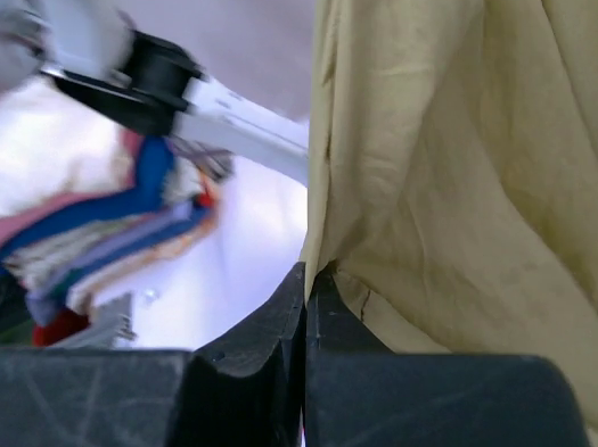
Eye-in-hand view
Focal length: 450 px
Q1. What's the camera depth reading for the spot at pixel (190, 312)? (in mm) A rough figure will do. Leave out the unit.
A1. 752

Q2. What's the z-distance of the spot at pixel (169, 165) from the camera? (in mm) A rough figure will do. Leave out the unit.
A2. 794

Q3. How far is the spot at pixel (312, 8) to the spot at pixel (56, 162)? (in mm) A rough figure will do. Leave out the unit.
A3. 450

